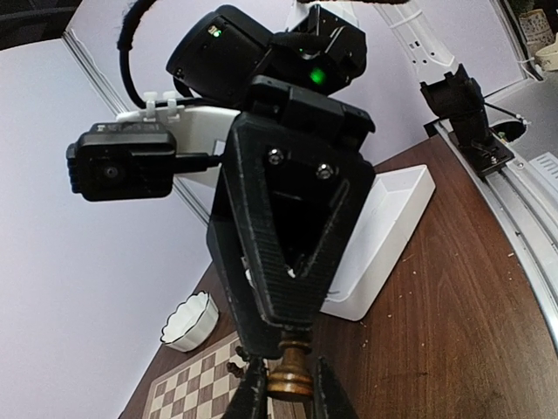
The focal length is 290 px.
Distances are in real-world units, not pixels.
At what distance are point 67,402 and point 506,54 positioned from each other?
1.23 m

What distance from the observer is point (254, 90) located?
0.12 meters

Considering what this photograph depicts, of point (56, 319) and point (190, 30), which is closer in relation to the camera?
point (190, 30)

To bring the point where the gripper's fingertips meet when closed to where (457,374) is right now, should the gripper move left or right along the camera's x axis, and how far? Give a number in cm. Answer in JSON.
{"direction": "right", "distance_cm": 14.5}

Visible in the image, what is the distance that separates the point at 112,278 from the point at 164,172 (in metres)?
0.63

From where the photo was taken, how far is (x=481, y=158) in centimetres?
38.6

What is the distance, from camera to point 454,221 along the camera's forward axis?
35.2 centimetres

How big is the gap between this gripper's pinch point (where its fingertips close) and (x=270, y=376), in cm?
1.5

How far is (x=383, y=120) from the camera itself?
25.98 inches

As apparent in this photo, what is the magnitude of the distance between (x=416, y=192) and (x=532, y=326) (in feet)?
0.84

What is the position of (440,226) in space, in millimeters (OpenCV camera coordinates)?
(209, 11, 362)

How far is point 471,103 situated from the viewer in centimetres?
36.3

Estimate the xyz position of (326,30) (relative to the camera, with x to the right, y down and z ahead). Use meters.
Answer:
(0.031, -0.148, 0.198)

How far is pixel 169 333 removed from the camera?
54.7cm

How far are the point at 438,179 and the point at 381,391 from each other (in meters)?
0.36

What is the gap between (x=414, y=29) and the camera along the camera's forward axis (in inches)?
13.12

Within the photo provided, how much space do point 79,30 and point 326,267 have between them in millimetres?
1123

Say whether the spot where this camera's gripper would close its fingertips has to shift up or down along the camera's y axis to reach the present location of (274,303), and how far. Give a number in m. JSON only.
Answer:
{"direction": "up", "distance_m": 0.027}

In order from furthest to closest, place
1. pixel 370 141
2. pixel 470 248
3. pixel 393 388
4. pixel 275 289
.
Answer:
1. pixel 370 141
2. pixel 470 248
3. pixel 393 388
4. pixel 275 289

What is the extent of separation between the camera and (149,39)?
0.67 m

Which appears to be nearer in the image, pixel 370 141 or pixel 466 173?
pixel 466 173

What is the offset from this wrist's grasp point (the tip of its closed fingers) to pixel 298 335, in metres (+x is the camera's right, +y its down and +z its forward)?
(0.003, -0.016, -0.005)

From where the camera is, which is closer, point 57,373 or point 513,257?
point 513,257

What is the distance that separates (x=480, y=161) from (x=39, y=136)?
98.2 cm

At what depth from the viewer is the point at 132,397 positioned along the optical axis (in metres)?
0.48

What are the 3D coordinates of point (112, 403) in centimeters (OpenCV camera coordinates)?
(-37.8, 39.9, 46.8)

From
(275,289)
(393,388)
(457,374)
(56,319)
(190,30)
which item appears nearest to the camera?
(275,289)
